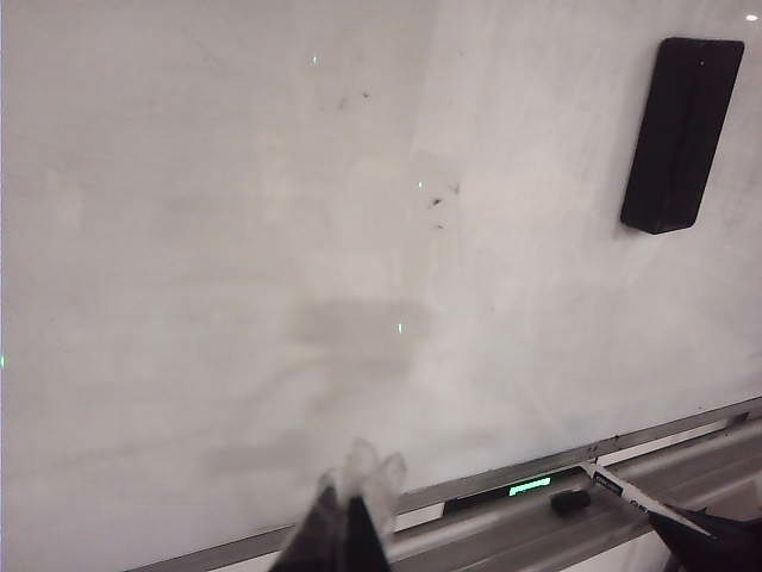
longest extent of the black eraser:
123 millimetres
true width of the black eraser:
52 millimetres
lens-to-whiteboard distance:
263 millimetres
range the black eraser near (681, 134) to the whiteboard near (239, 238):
284 millimetres
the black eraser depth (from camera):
347 millimetres
